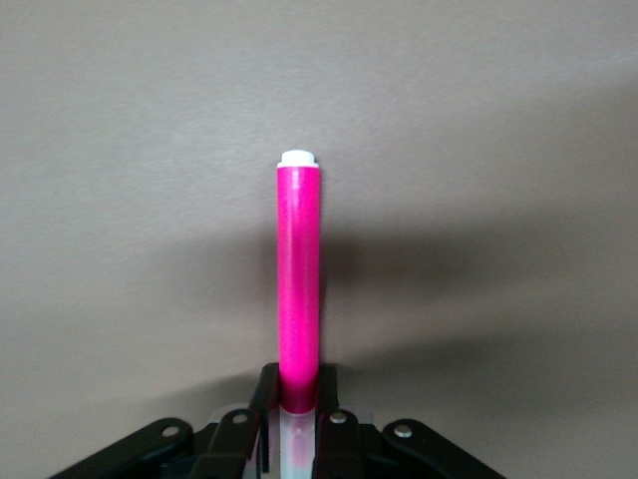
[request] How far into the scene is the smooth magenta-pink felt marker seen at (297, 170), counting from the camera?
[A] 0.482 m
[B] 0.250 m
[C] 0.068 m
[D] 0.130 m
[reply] [D]
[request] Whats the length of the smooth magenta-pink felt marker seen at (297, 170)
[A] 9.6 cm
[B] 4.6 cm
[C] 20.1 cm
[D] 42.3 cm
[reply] [A]
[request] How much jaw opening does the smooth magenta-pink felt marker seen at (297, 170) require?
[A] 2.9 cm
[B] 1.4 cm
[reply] [B]
